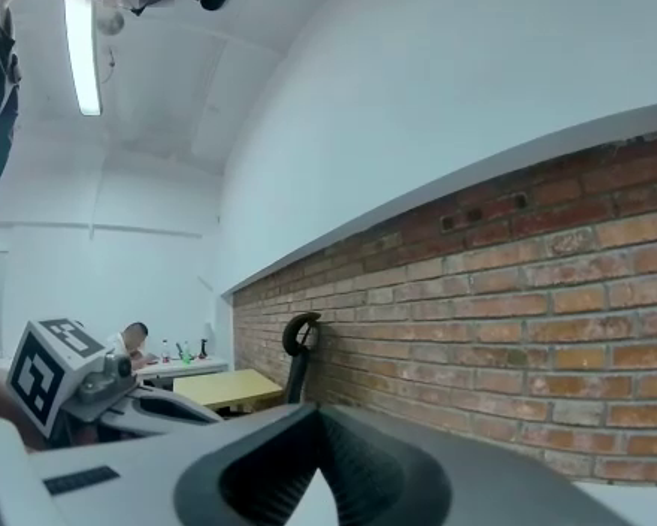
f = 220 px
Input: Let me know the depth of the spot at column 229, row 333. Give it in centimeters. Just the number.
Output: 209.4
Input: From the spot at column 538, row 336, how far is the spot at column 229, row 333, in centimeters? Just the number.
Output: 233.3
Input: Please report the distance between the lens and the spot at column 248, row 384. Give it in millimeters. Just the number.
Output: 1144
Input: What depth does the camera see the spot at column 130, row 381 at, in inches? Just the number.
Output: 6.2
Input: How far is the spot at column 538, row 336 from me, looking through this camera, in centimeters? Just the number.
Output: 34.5
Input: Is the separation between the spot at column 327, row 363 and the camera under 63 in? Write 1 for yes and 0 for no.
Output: 1
